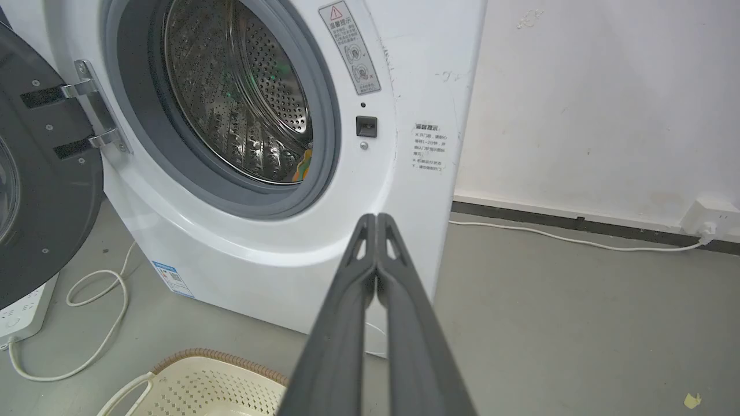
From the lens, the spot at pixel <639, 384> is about 505 millimeters away.
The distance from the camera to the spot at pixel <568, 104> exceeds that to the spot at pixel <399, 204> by 357 millimeters.
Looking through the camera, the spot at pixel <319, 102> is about 295 millimeters away.
